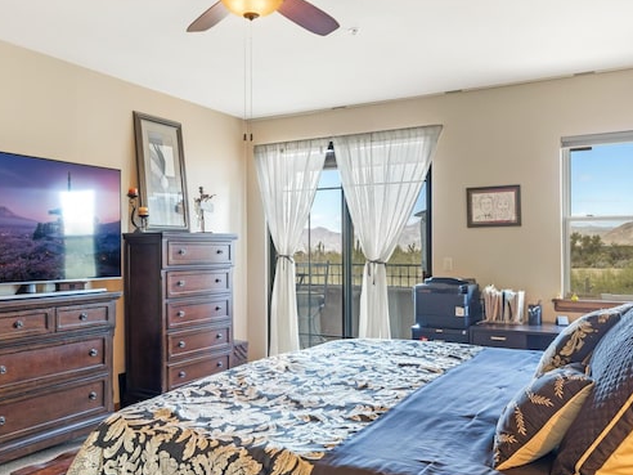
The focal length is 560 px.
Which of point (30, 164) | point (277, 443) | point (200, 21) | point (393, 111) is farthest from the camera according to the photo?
point (393, 111)

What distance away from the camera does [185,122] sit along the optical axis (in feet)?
16.6

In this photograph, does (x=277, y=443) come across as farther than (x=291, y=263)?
No

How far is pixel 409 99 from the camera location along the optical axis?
5074 mm

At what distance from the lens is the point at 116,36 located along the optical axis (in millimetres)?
3529

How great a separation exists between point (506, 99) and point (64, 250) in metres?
3.62

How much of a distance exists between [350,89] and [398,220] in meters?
1.23

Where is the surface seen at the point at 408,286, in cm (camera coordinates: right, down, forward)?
(85, 46, 520)

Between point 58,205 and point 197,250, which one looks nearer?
point 58,205

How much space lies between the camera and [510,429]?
4.92 ft

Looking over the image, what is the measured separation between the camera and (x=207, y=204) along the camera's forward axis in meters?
5.18

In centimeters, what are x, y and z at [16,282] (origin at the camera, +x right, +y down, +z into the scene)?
(-185, 28, 334)

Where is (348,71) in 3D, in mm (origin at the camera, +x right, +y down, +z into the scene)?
(240, -1275, 4314)

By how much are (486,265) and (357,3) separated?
8.27 ft

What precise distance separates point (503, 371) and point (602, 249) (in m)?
2.40

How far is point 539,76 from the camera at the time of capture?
4468 mm

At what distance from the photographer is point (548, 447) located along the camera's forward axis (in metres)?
1.47

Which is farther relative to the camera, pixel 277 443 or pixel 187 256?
pixel 187 256

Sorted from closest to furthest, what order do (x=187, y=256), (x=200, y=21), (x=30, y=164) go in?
(x=200, y=21)
(x=30, y=164)
(x=187, y=256)

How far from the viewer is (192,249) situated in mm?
4375

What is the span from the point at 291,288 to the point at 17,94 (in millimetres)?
2967

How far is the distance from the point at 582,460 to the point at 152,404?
1.35m

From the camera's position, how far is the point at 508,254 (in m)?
4.64
